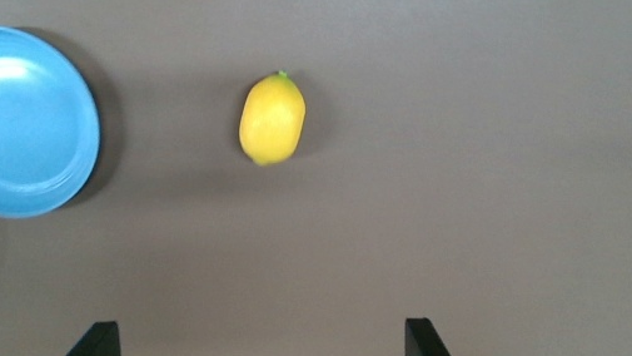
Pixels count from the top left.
Q1. Determine how far the end effector tips are from the lemon.
A1. 30.0 centimeters

